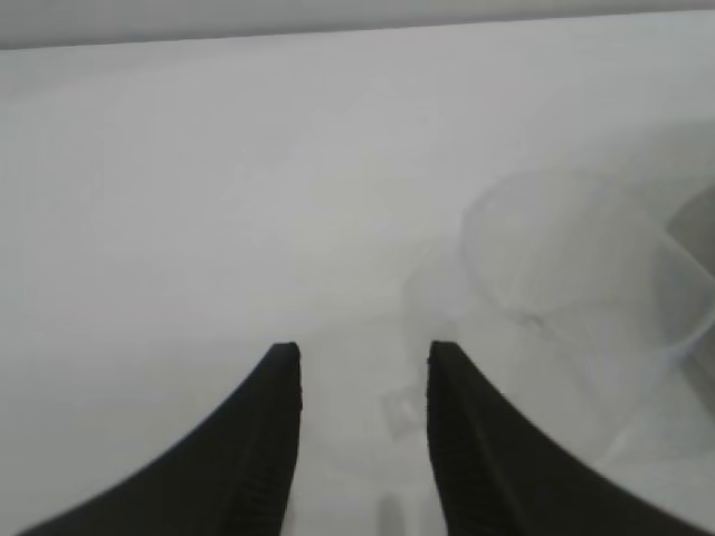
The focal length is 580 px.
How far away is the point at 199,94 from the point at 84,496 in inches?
10.61

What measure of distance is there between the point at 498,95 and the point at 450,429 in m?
0.309

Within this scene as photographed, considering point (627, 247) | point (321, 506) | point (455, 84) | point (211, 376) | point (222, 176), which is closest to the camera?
point (321, 506)

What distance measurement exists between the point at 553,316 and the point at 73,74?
0.369 meters

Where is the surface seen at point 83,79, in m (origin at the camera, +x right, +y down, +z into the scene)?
(-0.198, -0.122, 0.410)

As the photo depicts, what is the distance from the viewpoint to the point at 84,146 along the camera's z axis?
353mm

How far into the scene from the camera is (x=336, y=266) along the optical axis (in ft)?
0.891

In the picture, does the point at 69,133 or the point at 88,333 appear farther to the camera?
the point at 69,133

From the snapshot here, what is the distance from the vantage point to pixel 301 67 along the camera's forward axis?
1.345 feet

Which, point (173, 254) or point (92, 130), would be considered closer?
point (173, 254)

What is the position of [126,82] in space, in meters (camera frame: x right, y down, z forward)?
(-0.166, -0.120, 0.406)

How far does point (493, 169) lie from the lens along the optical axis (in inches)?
12.53

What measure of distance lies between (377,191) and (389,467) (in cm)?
15.2

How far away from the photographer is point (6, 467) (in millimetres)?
208

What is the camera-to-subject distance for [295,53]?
1.395 ft

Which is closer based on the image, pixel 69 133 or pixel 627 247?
pixel 627 247

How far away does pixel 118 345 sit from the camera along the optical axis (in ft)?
0.802

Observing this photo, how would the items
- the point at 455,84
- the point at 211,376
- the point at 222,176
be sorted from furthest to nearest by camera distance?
the point at 455,84 → the point at 222,176 → the point at 211,376

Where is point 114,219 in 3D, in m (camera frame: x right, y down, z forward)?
(-0.131, -0.018, 0.304)

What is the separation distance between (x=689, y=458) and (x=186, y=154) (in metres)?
0.290

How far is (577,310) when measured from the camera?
247mm

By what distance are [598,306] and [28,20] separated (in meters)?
0.456

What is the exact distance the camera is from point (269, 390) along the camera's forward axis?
0.317 feet
